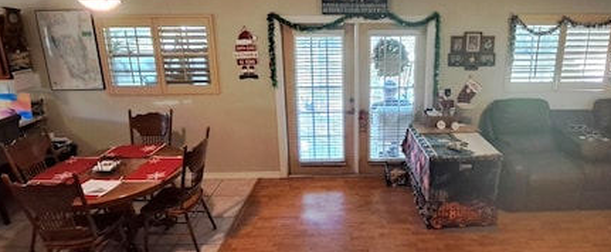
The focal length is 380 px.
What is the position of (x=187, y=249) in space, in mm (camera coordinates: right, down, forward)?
(-954, 1034, 3376)

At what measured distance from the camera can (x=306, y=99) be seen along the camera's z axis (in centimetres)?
454

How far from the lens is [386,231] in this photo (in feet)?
11.3

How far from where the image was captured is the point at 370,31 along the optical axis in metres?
4.23

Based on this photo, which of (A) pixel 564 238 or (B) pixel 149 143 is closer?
(A) pixel 564 238

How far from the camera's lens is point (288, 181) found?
468cm

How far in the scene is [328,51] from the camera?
4338 millimetres

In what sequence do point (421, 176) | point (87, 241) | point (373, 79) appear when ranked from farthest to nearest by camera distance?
point (373, 79) > point (421, 176) > point (87, 241)

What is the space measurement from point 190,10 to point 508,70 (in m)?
3.62

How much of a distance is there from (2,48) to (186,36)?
5.73 feet

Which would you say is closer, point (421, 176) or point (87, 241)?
point (87, 241)

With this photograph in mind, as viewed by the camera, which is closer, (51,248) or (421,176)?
(51,248)

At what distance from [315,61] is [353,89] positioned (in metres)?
0.55

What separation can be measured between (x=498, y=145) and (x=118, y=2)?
378 centimetres

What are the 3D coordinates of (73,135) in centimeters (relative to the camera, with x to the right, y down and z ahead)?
(-268, 11, 493)

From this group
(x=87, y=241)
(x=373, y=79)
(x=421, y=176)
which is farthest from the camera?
(x=373, y=79)

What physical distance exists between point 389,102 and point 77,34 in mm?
3513

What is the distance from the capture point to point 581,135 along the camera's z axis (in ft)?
12.4

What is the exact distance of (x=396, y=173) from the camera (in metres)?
4.34

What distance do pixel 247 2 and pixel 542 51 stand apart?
337 centimetres

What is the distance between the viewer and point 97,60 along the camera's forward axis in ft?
15.1

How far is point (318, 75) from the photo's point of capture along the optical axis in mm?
4431

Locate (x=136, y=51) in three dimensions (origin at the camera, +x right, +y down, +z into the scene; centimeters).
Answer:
(-182, -82, 453)
